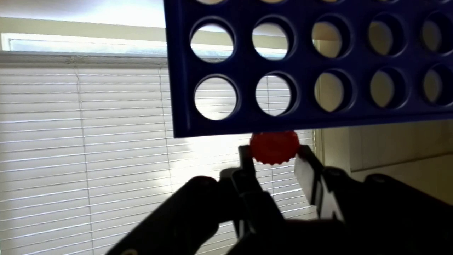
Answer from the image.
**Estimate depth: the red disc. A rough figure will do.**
Close to 6 inches.

